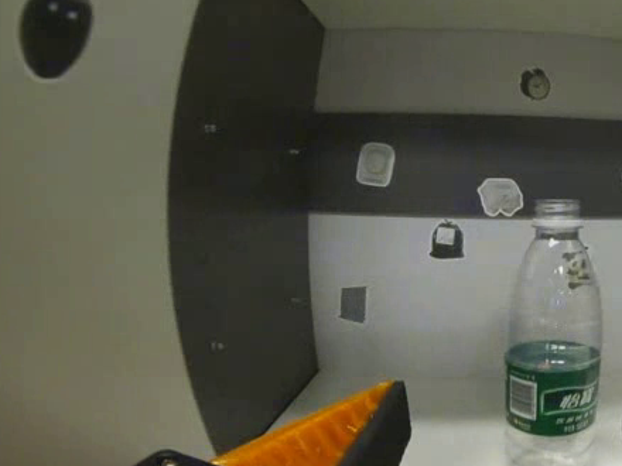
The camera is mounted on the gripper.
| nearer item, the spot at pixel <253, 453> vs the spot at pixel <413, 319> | the spot at pixel <253, 453> |
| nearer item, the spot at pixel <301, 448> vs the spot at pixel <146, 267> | the spot at pixel <301, 448> |
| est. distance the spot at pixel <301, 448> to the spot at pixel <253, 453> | 1.4 cm |
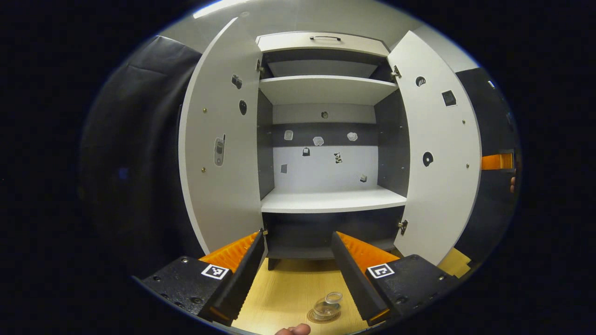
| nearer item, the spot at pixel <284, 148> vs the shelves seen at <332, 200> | the shelves seen at <332, 200> |
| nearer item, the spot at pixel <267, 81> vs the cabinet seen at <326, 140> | the spot at pixel <267, 81> |
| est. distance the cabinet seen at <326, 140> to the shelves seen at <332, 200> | 31.1 cm |
